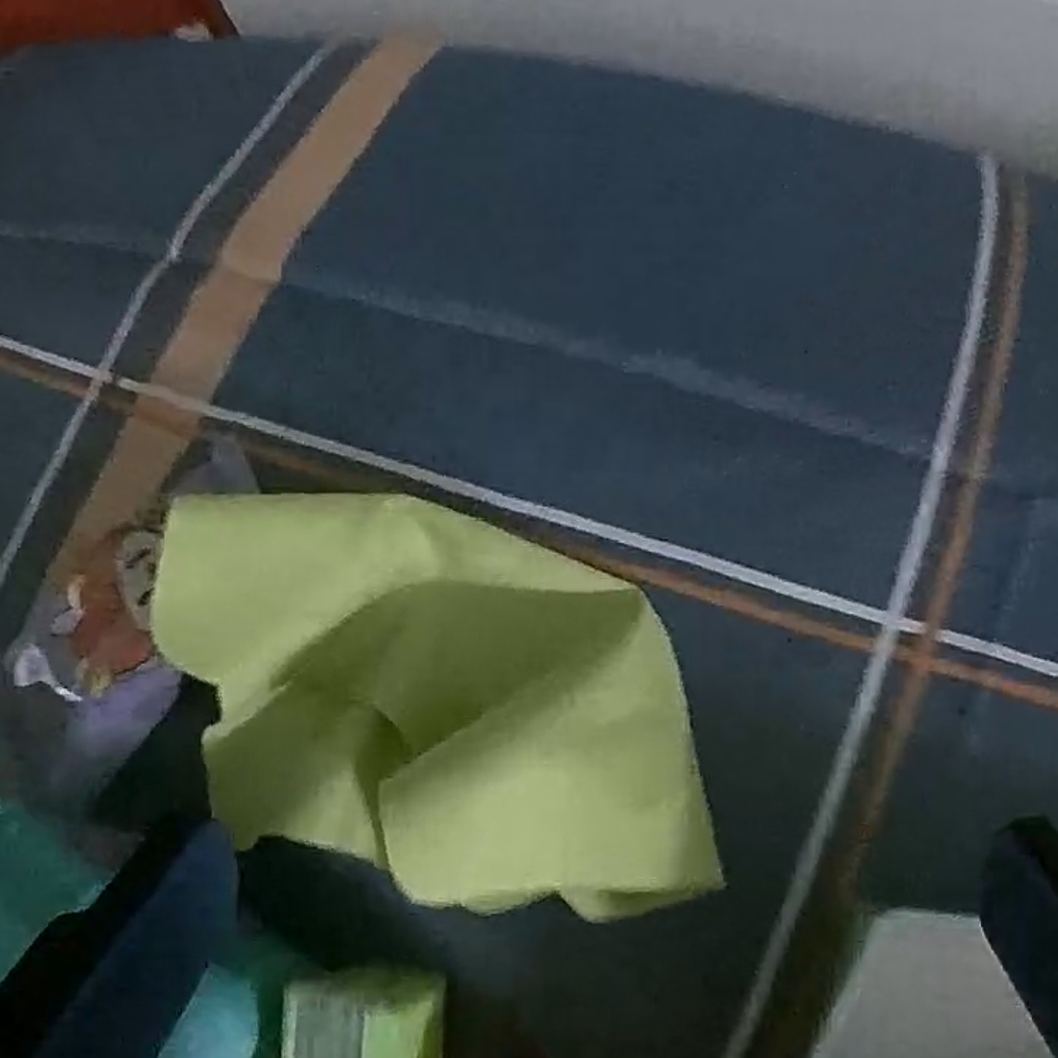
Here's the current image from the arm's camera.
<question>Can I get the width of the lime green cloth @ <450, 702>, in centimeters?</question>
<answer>10.2 cm</answer>
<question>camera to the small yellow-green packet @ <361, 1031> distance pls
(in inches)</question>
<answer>5.5 in</answer>
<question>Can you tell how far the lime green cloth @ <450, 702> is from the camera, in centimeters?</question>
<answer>18.4 cm</answer>
